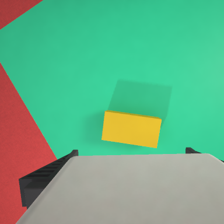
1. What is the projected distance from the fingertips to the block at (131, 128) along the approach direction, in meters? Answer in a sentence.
Projected onto the approach axis, the distance from the fingertips to the block at (131, 128) comes to 0.077 meters.
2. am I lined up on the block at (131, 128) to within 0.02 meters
yes
